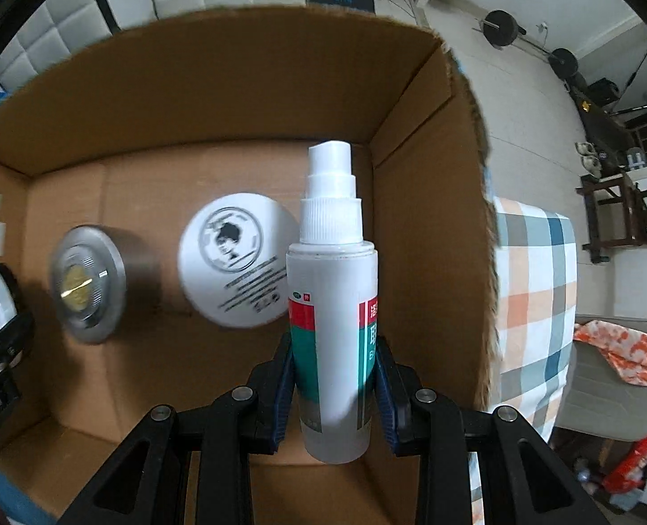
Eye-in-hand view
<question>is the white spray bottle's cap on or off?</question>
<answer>The cap is on.</answer>
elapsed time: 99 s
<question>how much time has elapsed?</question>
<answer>99 s</answer>
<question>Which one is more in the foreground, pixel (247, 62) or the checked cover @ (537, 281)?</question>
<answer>Pixel (247, 62).</answer>
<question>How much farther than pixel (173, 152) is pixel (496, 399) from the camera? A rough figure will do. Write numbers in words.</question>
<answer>Three centimetres.</answer>
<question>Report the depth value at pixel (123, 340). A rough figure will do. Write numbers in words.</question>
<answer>Fifteen centimetres.</answer>
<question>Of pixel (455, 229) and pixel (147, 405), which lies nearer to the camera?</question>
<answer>Pixel (455, 229).</answer>
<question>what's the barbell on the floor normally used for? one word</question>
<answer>Exercise</answer>
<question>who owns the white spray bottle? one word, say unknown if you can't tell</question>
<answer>Unknown</answer>
